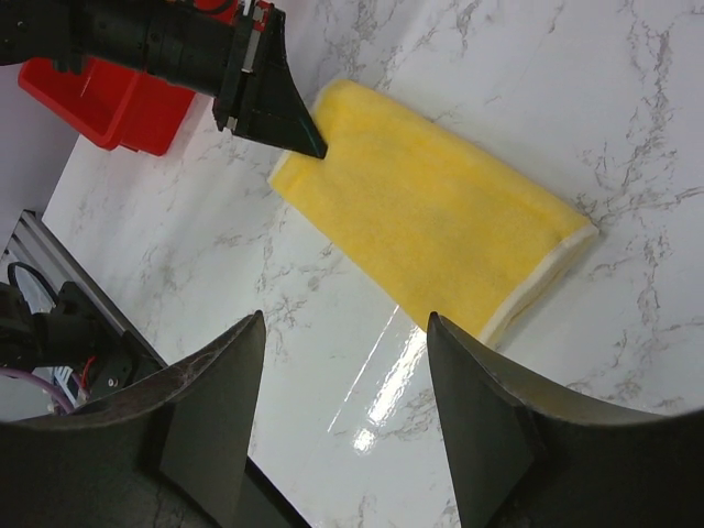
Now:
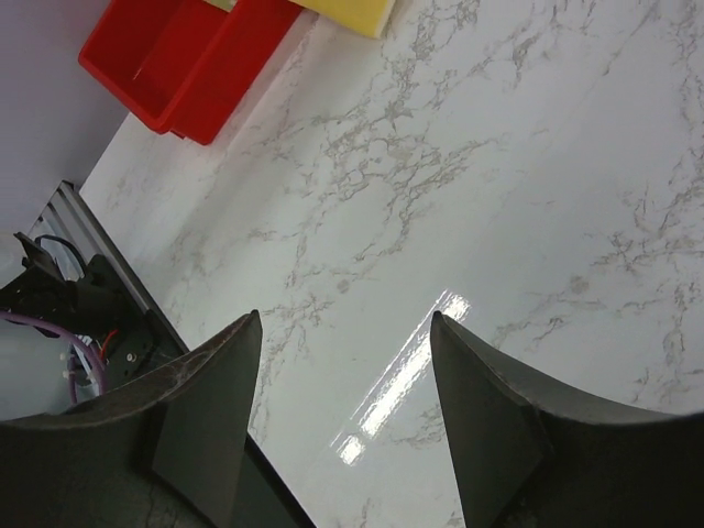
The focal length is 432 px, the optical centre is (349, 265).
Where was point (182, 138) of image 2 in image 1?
[135, 151]
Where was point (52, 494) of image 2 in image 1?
on the gripper
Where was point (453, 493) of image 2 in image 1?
[446, 480]
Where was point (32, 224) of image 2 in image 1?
[0, 259]
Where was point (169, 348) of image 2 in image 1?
[150, 368]
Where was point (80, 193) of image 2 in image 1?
[43, 220]
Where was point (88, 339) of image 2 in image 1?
[68, 370]
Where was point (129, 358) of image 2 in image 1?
[110, 383]
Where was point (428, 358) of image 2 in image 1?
[406, 346]
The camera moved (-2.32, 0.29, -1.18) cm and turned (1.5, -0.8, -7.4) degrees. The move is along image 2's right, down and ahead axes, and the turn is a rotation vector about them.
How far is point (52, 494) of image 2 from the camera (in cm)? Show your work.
In image 1: it moves with the camera, so can't triangulate
Estimated depth ≈ 5.1 cm
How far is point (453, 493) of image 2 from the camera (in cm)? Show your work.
In image 1: (446, 480)
Lens distortion: small
Without the rotation = (446, 480) rotated by (-1.5, 0.8, 7.4) degrees = (424, 506)
Shift in x = 424 - 453 = -29 px
Pixels from centre = 424 - 349 = 75 px
Depth = (focal length × move right - pixels from centre × move ahead) / shift = (432 × (-2.32) - 75 × (-1.18)) / (-29) = (-1002.24 - (-88.5)) / (-29) = -913.74 / (-29) = 31.5 cm
